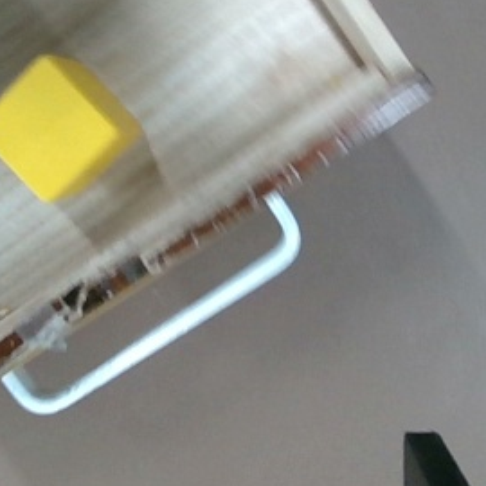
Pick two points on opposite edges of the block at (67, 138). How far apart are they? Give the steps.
Real size ~ 5.5 cm
Edge pixels: (14, 82), (101, 173)
Size in the image = sqrt((101 - 14)**2 + (173 - 82)**2) = 126 px
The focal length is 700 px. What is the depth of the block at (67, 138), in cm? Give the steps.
Depth = focal length * real size / size in the image = 700 * 5.5 / 126 = 30.6 cm
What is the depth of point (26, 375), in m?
0.34
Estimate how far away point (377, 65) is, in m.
0.31
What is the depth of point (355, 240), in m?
0.47
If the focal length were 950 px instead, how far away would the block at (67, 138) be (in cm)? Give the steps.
Depth = focal length * real size / size in the image = 950 * 5.5 / 126 = 41.5 cm
